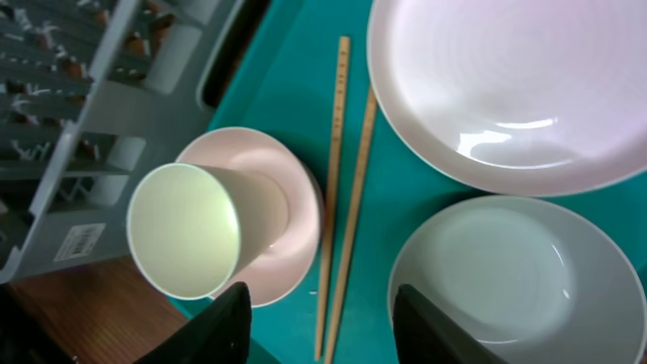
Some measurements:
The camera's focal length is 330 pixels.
**Someone directly behind the camera, looking where it looks, wants to face the white cup. Should they turn right or left?**
left

**Of the two sideways gaps around the white cup, is the gap to the left border the smaller one?**
yes

